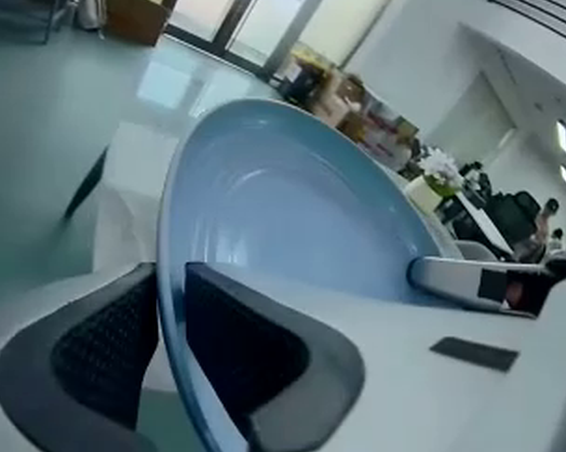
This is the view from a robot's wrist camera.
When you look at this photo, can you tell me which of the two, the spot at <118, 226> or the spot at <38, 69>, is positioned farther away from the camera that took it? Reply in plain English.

Seen from the camera, of the spot at <118, 226> and the spot at <38, 69> the further one is the spot at <38, 69>.

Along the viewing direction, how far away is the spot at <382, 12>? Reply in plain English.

The estimated depth of the spot at <382, 12> from the camera is 10.1 ft.

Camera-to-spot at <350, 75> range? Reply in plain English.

The distance between the lens and the spot at <350, 75> is 10.6 ft.

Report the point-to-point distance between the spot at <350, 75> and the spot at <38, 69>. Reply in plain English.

The distance of the spot at <350, 75> from the spot at <38, 69> is about 10.8 ft.

